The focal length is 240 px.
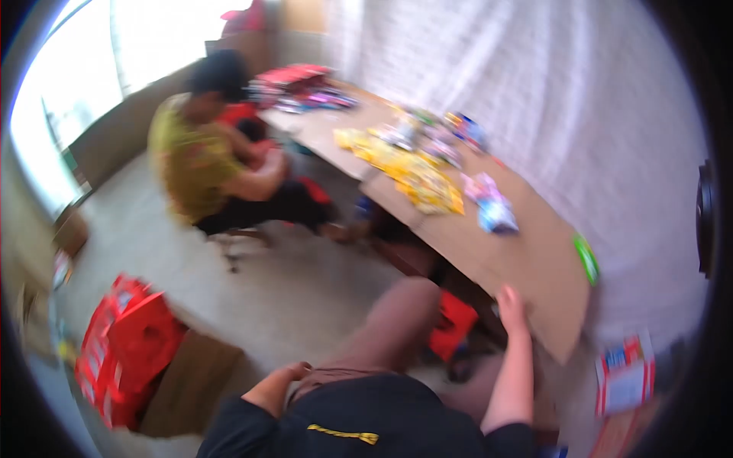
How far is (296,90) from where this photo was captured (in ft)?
3.80

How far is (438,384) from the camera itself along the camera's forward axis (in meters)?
0.72

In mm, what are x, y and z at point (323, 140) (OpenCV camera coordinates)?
(-142, -338, 961)

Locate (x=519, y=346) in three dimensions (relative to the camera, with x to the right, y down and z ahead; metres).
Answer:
(0.368, 0.287, 0.379)

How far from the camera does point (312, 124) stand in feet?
3.39

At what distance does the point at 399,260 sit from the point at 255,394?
32.53 inches

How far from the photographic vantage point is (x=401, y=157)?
88.6 cm

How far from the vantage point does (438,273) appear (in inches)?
38.96

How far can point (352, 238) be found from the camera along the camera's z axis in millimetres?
1105

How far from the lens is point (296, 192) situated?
3.035ft

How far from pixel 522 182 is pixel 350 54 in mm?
1226

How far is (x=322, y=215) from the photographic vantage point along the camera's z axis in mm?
1001

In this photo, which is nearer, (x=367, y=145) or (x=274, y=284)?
(x=367, y=145)

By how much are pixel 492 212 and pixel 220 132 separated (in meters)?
1.03

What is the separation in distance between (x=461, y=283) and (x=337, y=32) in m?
1.60

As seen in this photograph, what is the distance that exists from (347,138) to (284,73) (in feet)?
2.48

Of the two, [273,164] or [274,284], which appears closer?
[273,164]

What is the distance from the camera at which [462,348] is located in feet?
2.50

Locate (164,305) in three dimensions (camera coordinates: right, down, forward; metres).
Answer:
(-0.575, 0.258, 0.491)

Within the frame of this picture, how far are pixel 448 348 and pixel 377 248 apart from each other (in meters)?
0.55
